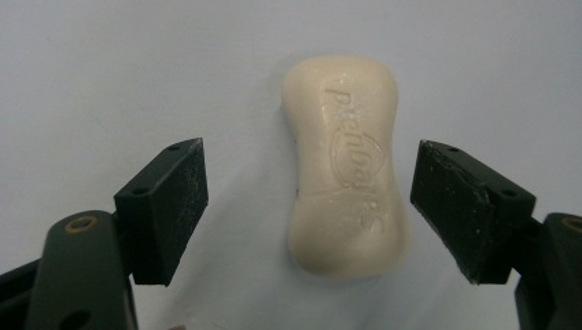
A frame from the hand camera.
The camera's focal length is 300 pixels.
Edge to edge, the soap spans 4 cm.
The span of the soap along its longest direction is 9 cm.
The soap is at a depth of 12 cm.
